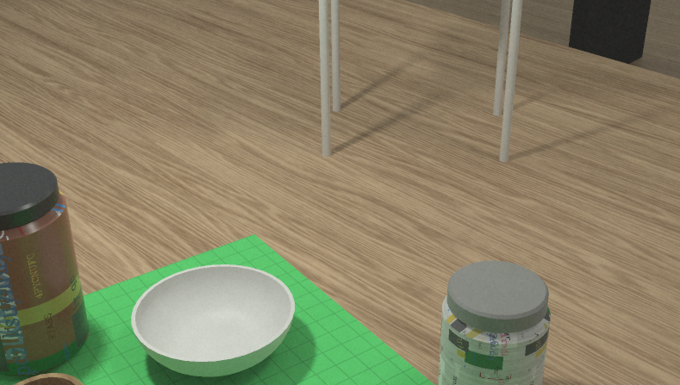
(1) The bowl @ column 213, row 319 — depth?
Solution: Somewhere near 29.7 inches.
(2) How much distance separates the camera from the jar @ column 493, row 335?
Solution: I'd say 23.6 inches.
(3) what is distance of the spot at pixel column 1, row 335 to the camera
Solution: 26.6 inches.
(4) Straight-line distance, the bowl @ column 213, row 319 to the jar @ column 493, row 335?
Solution: Around 10.1 inches, point to point.
